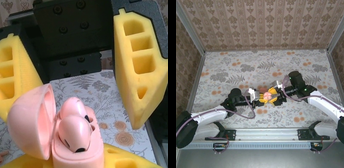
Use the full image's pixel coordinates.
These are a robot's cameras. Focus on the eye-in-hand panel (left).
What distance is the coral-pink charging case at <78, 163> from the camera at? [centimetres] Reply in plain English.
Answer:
It's roughly 5.5 centimetres from the lens.
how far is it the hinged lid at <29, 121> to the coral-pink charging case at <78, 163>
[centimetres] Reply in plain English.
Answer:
They're about 2.2 centimetres apart.
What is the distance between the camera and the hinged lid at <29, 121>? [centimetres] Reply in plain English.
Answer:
It's about 5.7 centimetres away.
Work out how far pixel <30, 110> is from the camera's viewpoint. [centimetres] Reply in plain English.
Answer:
About 6.0 centimetres.
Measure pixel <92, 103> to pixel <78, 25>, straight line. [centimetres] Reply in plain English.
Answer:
About 35.5 centimetres, straight-line.
